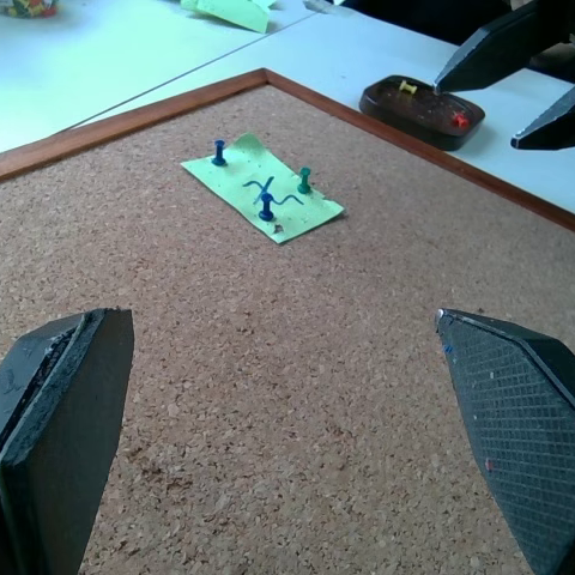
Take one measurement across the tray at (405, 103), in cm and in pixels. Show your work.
Actual size ≈ 8.9 cm
Edges: (368, 87), (473, 133)
Apparent size = √((473 - 368)² + (133 - 87)²) = 115 px
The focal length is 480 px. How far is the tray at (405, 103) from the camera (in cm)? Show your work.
Depth = focal length × actual size / apparent size = 480 × 8.9 / 115 = 37.1 cm
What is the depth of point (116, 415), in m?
0.098
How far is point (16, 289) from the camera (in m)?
0.179
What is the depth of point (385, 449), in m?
0.157
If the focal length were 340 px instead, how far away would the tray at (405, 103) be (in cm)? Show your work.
Depth = focal length × actual size / apparent size = 340 × 8.9 / 115 = 26.3 cm
